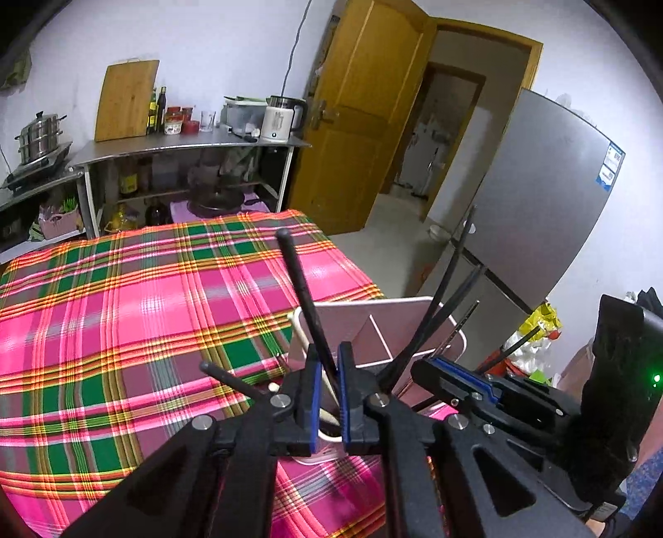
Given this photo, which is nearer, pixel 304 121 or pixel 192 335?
pixel 192 335

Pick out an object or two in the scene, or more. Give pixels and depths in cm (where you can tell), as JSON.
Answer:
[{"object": "white utensil holder", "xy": [414, 301], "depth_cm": 23.0}, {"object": "steel shelf", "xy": [186, 145], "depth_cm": 83.7}, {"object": "black chopstick", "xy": [300, 289]}, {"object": "grey fridge", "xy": [538, 207], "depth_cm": 66.1}]

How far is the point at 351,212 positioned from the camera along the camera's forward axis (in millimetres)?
1940

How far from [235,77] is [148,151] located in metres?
0.738

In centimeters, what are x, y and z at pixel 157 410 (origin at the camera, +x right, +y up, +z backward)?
(-18.0, -13.3, -20.0)

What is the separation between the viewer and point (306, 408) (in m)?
0.078

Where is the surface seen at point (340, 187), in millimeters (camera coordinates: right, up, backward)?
(88, 672, -1674)

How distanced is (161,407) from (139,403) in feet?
0.094

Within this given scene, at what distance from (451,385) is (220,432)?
126 millimetres

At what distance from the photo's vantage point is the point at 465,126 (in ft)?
6.713

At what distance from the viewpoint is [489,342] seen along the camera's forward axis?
93.7cm

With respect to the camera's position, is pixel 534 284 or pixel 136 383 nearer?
pixel 136 383

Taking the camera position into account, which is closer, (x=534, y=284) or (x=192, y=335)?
(x=192, y=335)

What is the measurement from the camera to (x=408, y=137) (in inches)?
110.36

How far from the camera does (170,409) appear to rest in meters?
0.207

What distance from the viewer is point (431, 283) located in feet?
3.746

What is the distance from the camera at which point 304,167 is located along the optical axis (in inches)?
54.30

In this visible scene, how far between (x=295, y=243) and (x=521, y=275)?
0.863m
